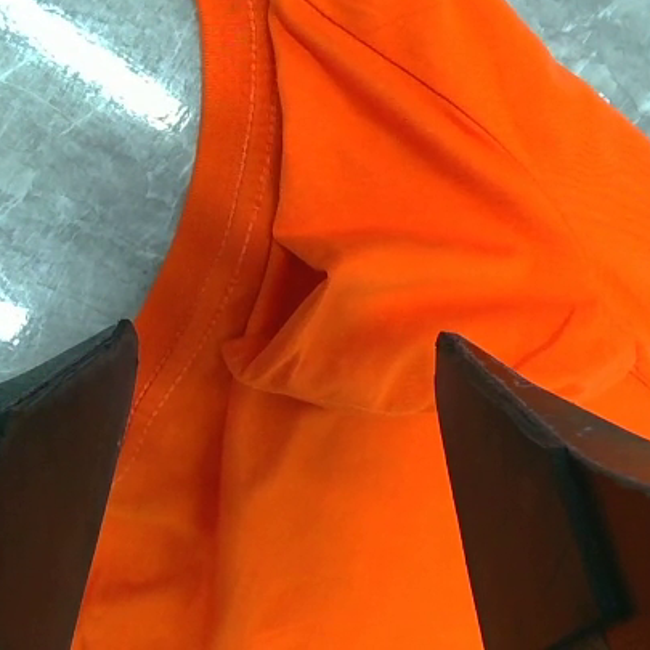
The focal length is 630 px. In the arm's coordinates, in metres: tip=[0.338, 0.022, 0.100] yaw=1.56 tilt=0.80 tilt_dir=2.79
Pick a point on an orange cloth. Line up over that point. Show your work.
Orange cloth: pixel (410, 177)
Going straight down, the gripper lands at: (218, 286)
Offset right in the image ≈ 0.073 m
Offset up in the image ≈ 0.040 m
Image right, in the arm's axes = (cos(yaw), sin(yaw)) = (cos(1.56), sin(1.56)) = (0.011, 1.000)
Image up, in the arm's axes = (-sin(yaw), cos(yaw)) = (-1.000, 0.011)
Move = offset right × image right + offset up × image up = 0.073 × (0.011, 1.000) + 0.040 × (-1.000, 0.011) = (-0.039, 0.073) m
New position = tip + move = (0.338, 0.022) + (-0.039, 0.073) = (0.299, 0.095) m
Length of the move = √((-0.039)² + 0.073²) = 0.083 m
Lined up before moving (within 0.02 m)? 0.083 ≥ 0.02, so no
